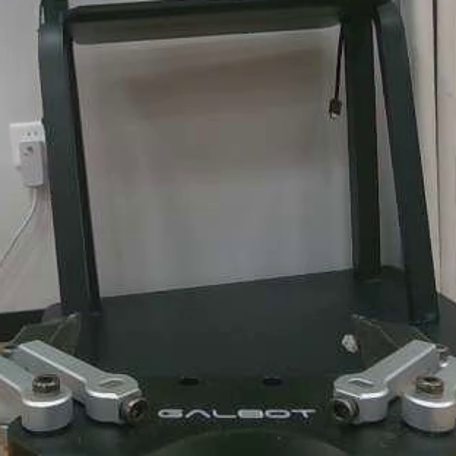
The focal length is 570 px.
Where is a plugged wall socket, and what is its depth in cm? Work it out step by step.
Pixel: (28, 139)
Edge pixels: (27, 123), (27, 186)
Apparent span = 186 - 123 = 63 px
Actual span ≈ 12.1 cm
Depth = focal length × actual span / apparent span = 570 × 12.1 / 63 = 109.5 cm
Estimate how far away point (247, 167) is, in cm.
114.4
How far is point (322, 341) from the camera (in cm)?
84.6
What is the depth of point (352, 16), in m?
0.956
